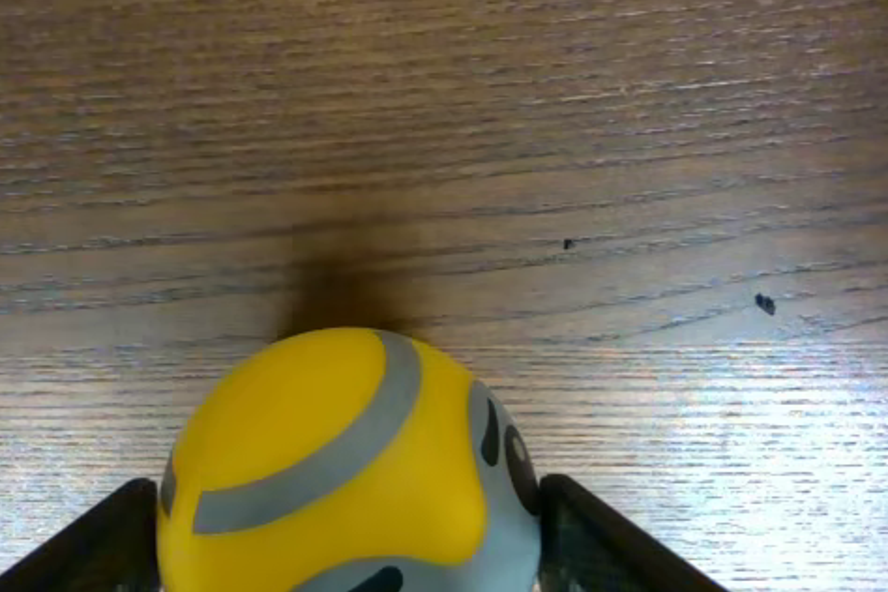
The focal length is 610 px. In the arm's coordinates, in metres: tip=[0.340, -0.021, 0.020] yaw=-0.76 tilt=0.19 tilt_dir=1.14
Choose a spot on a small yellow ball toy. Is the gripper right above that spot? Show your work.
Small yellow ball toy: at (345, 514)
Spot straight below the gripper: (348, 508)
Error right in the image: about 0.000 m
Error up in the image: about 0.010 m
Image right, in the arm's axes = (cos(yaw), sin(yaw)) = (cos(-0.76), sin(-0.76)) = (0.725, -0.689)
Image up, in the arm's axes = (-sin(yaw), cos(yaw)) = (0.689, 0.725)
Move = error right * image right + error up * image up = 0.000 * (0.725, -0.689) + 0.010 * (0.689, 0.725) = (0.007, 0.007) m
Goal = tip + move = (0.340, -0.021) + (0.007, 0.007) = (0.347, -0.014) m
Distance to move = sqrt(0.007^2 + 0.007^2) = 0.010 m
Lined up (within 0.02 m)? 0.010 < 0.02, so yes
